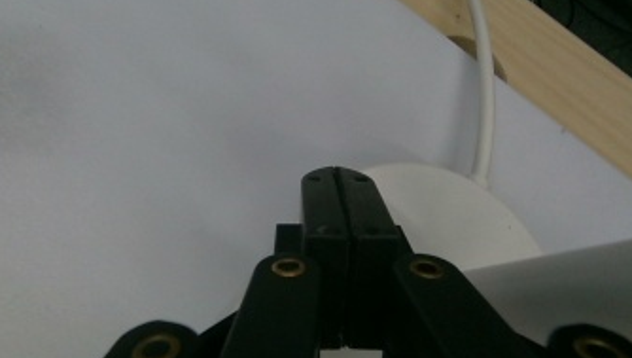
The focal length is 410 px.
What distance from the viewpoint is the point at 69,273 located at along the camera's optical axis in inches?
5.23

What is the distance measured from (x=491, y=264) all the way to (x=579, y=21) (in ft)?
4.588

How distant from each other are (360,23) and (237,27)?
0.062 meters

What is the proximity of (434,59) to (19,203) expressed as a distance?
0.190 m

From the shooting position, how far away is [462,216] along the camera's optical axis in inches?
5.94

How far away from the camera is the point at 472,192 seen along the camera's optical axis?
15.6 centimetres

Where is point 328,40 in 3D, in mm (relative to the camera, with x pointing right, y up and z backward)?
(6, 66, -195)

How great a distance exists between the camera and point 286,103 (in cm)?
17.7

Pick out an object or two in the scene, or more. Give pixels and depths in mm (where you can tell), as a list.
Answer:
- pale wooden strip [555, 86]: 251 mm
- white cord [485, 67]

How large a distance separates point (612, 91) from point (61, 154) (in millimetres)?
301

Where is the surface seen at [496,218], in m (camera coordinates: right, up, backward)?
(0.066, -0.015, -0.156)

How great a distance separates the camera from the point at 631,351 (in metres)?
0.058

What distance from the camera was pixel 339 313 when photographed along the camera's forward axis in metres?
0.081

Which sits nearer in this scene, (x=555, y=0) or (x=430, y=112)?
(x=430, y=112)

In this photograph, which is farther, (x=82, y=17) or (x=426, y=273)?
(x=82, y=17)

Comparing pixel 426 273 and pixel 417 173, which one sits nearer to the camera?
pixel 426 273

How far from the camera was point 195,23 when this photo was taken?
17.8cm

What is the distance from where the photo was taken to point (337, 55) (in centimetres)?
19.3
